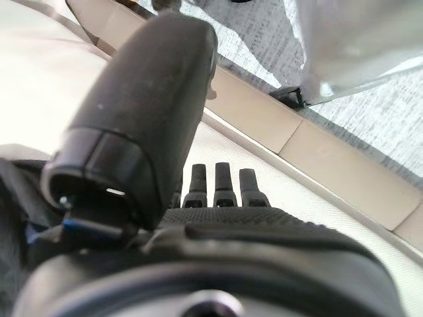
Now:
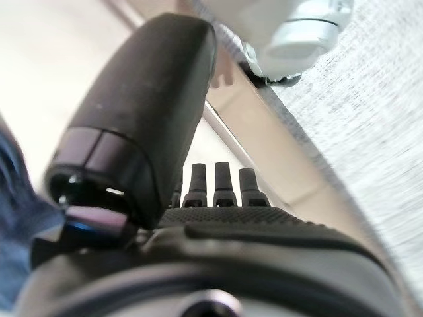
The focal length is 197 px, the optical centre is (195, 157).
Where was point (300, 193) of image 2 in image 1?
[396, 214]
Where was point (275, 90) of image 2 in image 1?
[314, 109]
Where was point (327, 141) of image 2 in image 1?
[389, 142]
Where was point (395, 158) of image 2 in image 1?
out of view
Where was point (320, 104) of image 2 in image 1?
[367, 108]
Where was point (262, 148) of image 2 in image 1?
[337, 178]
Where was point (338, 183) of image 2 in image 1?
[417, 182]
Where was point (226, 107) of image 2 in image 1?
[284, 148]
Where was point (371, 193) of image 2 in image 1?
out of view
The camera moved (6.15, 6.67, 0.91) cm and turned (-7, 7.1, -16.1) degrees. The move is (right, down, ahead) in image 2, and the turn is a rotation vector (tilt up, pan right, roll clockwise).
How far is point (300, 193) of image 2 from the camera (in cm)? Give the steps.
Match in image 1: (396, 214)
Lens distortion: small
With the camera's turn undone = (396, 214) rotated by (7, -7.1, 16.1) degrees = (329, 227)
Parallax in y = 227 - 193 = 34 px
Pixels from centre = 227 - 157 = 70 px
Depth = (focal length * move down - pixels from centre * move ahead) / parallax = (197 * 6.67 - 70 * 0.91) / 34 = (1313.99 - 63.7) / 34 = 1250.29 / 34 = 36.8 cm
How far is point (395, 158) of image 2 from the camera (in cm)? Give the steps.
Match in image 1: out of view, so can't triangulate
Depth by eye ~ 48.4 cm
